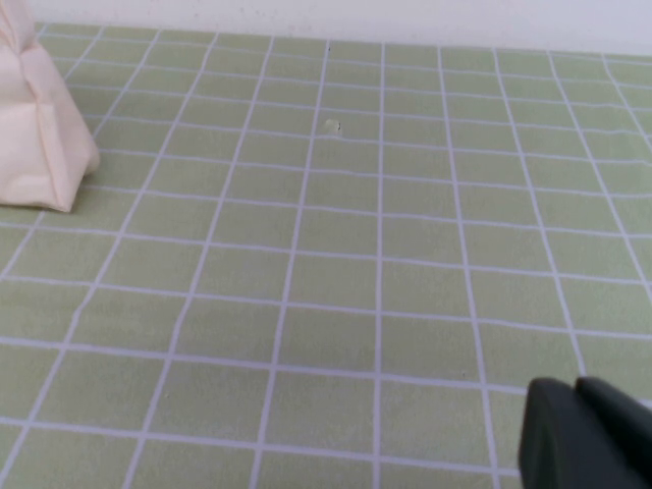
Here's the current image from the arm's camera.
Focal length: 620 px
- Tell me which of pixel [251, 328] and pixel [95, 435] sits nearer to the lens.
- pixel [95, 435]
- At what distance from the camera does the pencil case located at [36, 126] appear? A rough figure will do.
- around 38 cm
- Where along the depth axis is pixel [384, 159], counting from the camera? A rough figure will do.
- around 48 cm
